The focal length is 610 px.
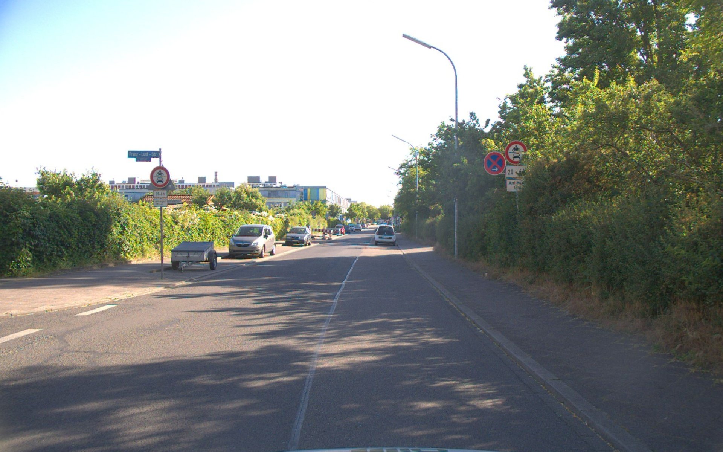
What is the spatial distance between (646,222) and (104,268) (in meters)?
16.3

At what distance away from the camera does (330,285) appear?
48.7 ft

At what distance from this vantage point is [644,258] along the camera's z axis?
27.5ft

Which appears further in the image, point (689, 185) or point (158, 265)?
point (158, 265)

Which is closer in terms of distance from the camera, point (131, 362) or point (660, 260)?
point (131, 362)

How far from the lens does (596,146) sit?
409 inches

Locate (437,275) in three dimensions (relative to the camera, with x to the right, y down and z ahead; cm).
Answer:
(198, 144, 1721)

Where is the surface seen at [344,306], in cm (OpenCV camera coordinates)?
(-43, 149, 1139)

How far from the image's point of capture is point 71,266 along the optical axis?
1846cm

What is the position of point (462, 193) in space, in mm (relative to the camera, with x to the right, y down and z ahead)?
(4166, -1192, 26675)

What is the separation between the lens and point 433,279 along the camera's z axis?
16.5 meters

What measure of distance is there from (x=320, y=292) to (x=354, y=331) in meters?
4.79

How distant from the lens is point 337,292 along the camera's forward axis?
13.7 meters

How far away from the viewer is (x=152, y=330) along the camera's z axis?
8827 millimetres

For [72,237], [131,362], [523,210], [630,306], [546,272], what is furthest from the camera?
[72,237]

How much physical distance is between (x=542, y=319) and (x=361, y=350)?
3469 mm

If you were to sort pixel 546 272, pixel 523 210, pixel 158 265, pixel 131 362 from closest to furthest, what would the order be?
pixel 131 362, pixel 546 272, pixel 523 210, pixel 158 265

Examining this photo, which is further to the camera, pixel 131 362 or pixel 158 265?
pixel 158 265

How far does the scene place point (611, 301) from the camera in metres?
9.41

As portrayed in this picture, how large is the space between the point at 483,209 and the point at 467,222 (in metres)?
0.77

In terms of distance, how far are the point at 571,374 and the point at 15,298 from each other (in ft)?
37.5

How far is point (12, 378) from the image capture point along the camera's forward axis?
6.17 meters

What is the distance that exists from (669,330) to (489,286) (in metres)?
6.57
